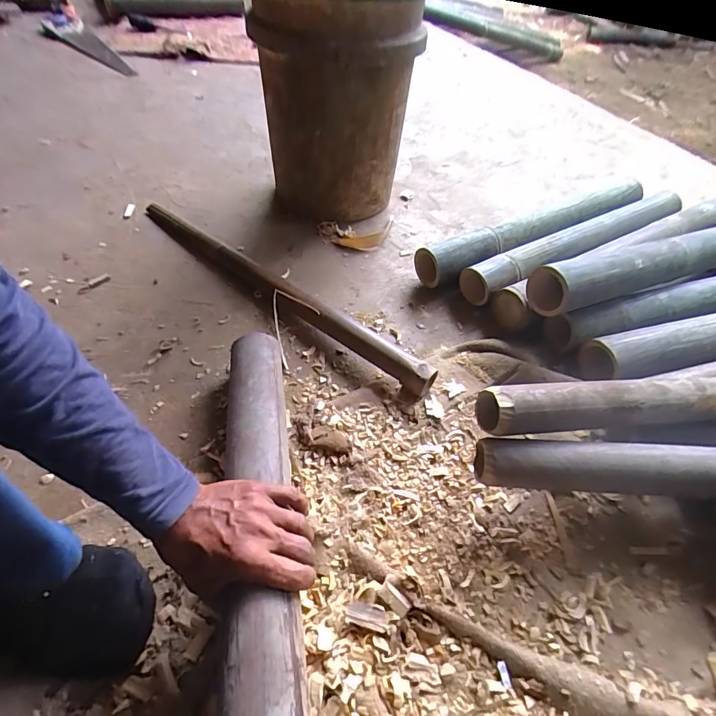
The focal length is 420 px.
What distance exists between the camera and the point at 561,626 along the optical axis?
17.39 inches

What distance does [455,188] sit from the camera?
97.8 cm

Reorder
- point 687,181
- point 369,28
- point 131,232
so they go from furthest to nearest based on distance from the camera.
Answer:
point 687,181 → point 131,232 → point 369,28

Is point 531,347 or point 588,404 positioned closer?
point 588,404

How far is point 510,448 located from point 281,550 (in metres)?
0.265

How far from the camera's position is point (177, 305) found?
701 mm

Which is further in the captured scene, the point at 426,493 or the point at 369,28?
the point at 369,28

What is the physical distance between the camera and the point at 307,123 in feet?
2.449

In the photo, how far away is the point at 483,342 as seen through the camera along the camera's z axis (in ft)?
2.220

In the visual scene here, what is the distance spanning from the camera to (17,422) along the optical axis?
31.2 cm

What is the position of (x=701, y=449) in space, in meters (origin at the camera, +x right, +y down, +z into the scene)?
(0.395, 0.105, 0.472)

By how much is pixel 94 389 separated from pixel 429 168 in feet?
3.090

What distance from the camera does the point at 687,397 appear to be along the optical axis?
504mm

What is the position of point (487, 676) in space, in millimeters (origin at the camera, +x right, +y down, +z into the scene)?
(130, 318, 412)

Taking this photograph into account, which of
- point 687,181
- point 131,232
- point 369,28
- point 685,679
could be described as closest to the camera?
point 685,679

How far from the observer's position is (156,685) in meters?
0.395

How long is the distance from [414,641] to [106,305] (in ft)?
2.174

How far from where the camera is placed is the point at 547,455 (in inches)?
18.08

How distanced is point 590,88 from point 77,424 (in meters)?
2.542

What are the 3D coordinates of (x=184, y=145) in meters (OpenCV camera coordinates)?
(-0.403, -0.494, 0.982)

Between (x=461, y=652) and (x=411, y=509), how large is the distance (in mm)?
151

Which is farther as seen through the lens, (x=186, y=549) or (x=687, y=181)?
(x=687, y=181)

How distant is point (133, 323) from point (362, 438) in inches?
16.09
